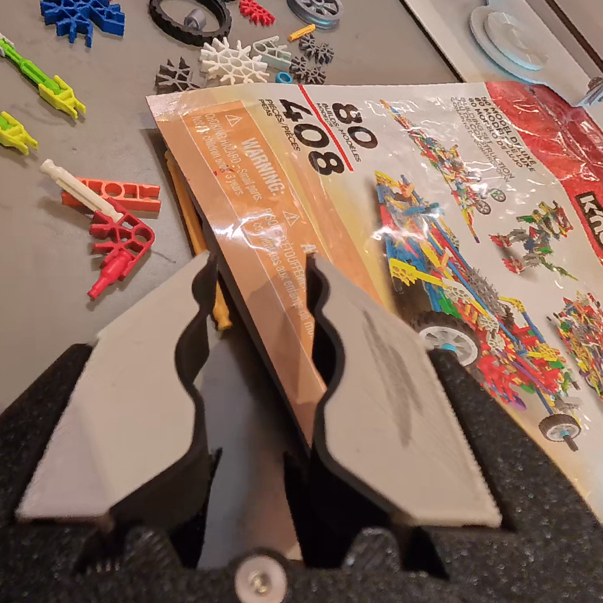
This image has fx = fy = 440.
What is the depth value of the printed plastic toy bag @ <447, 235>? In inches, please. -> About 9.4 in.
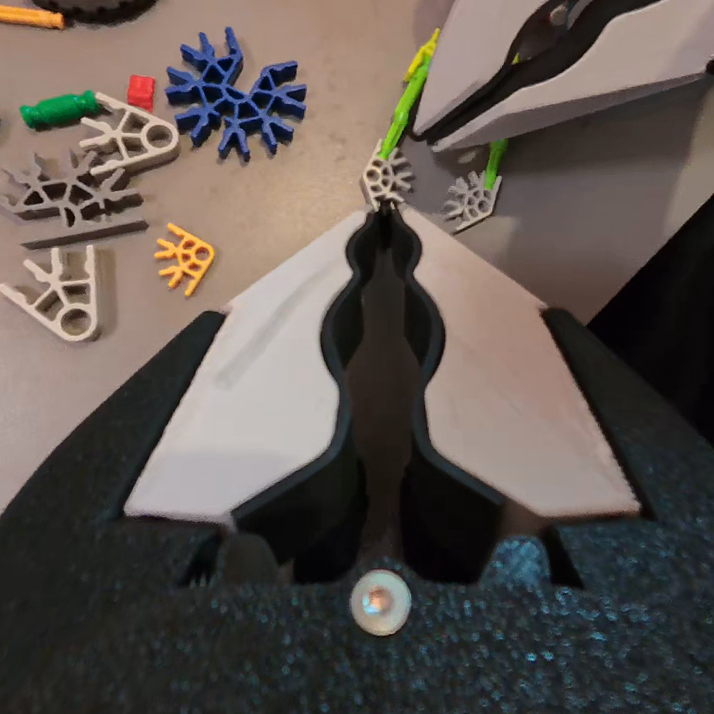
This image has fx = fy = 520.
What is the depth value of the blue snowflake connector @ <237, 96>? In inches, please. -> About 5.5 in.
